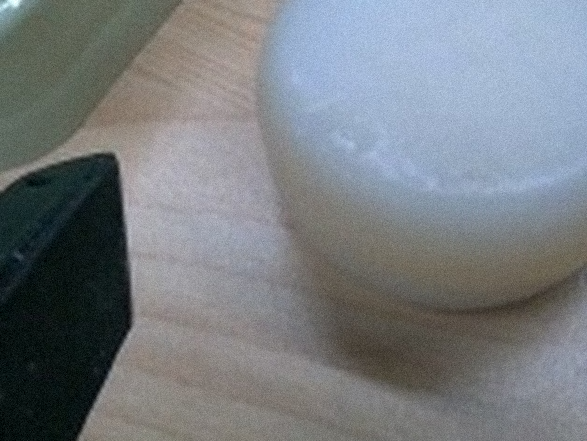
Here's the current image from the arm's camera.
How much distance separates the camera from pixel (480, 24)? about 12.0 cm
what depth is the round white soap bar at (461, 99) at about 11.6 cm
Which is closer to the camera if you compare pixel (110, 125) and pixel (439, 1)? pixel (439, 1)
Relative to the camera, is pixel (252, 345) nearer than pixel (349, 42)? no
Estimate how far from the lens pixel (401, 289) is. about 12.9 cm
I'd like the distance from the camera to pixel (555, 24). about 11.9 cm
